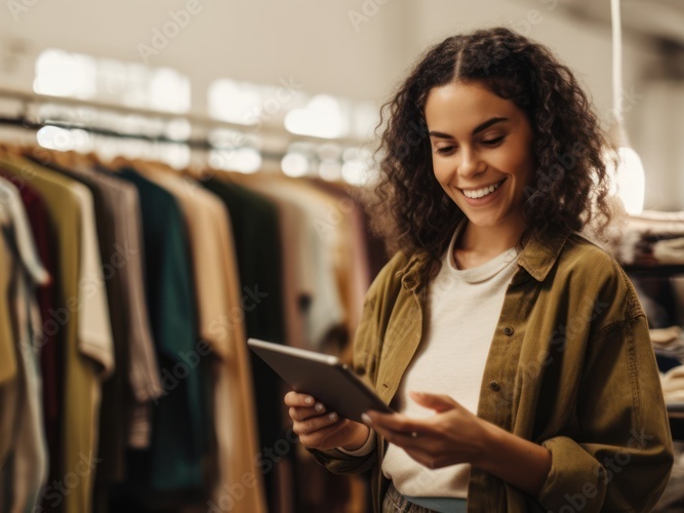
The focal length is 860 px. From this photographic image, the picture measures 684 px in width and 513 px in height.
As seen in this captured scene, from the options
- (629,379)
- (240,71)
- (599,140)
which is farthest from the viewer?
(240,71)

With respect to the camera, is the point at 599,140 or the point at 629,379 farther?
the point at 599,140

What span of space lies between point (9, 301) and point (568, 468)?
1.38 meters

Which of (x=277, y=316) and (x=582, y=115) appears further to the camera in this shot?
(x=277, y=316)

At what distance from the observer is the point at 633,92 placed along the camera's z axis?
3.99 metres

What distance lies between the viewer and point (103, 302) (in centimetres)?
208

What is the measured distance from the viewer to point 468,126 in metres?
1.17

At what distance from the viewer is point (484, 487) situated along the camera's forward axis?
3.66ft

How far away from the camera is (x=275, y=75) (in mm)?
3604

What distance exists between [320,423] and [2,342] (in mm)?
963

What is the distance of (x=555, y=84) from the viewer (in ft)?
3.98

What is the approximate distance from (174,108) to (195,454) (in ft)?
4.84

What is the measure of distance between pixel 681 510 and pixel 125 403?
1378mm

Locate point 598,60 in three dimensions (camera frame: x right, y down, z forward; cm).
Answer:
(108, -83, 368)

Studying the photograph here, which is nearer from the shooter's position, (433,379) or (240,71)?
(433,379)

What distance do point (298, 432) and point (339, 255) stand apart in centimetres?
151

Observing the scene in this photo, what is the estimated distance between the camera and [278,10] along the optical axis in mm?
3573

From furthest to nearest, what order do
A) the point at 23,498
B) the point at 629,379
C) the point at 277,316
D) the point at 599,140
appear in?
the point at 277,316, the point at 23,498, the point at 599,140, the point at 629,379

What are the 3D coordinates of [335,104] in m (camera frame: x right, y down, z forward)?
(-0.03, -0.68, 3.84)

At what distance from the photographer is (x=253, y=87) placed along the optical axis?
139 inches

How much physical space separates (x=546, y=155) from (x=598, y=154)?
0.14 meters

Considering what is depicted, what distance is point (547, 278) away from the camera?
1.17 metres

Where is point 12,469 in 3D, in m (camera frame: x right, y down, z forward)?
(-0.76, 0.49, 1.95)
